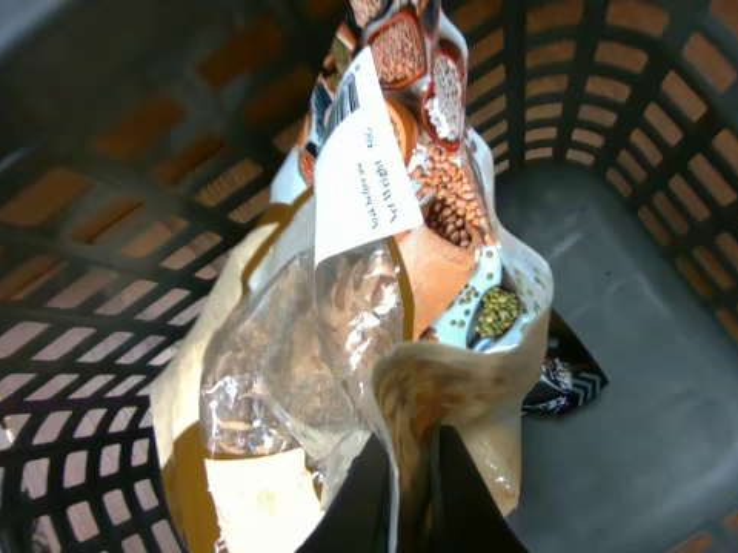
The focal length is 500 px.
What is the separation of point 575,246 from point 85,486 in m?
0.33

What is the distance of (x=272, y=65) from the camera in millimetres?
156

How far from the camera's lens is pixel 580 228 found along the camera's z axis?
0.31m

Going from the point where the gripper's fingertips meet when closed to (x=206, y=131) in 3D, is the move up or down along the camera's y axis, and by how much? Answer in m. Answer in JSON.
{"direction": "up", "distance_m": 0.081}

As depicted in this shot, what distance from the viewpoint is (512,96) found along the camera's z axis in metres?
0.23

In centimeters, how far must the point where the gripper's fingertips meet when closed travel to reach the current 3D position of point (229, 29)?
11.8

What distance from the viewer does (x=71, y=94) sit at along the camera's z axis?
5.20 inches

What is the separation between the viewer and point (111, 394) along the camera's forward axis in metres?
0.30

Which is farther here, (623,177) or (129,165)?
(623,177)

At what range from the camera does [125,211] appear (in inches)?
7.14

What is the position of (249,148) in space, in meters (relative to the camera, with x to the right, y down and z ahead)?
(-0.043, -0.046, 0.185)

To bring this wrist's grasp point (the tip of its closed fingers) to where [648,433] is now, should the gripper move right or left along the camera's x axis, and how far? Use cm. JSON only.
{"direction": "right", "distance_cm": 15.7}

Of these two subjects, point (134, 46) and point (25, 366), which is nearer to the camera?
point (134, 46)

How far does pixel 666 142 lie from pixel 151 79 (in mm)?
213

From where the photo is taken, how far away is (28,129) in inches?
5.31

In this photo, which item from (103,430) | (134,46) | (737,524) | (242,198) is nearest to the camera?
(134,46)

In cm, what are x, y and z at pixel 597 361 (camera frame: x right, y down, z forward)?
(14.1, 5.3, 29.4)

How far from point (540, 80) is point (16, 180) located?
0.20 m

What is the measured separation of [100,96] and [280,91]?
5.3 centimetres

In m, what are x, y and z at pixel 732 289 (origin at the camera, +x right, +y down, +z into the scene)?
(0.186, 0.007, 0.237)

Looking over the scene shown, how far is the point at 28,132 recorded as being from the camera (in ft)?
0.45

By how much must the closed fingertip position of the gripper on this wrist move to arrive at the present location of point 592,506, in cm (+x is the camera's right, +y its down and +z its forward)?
(12.4, 10.2, 18.7)

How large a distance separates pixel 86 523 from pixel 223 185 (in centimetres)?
22.5

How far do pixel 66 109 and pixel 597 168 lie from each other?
267 millimetres

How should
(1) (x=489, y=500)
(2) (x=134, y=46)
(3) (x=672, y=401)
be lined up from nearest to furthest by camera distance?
(1) (x=489, y=500)
(2) (x=134, y=46)
(3) (x=672, y=401)

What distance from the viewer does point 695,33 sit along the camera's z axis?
16.8 centimetres

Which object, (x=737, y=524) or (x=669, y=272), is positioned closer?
(x=737, y=524)
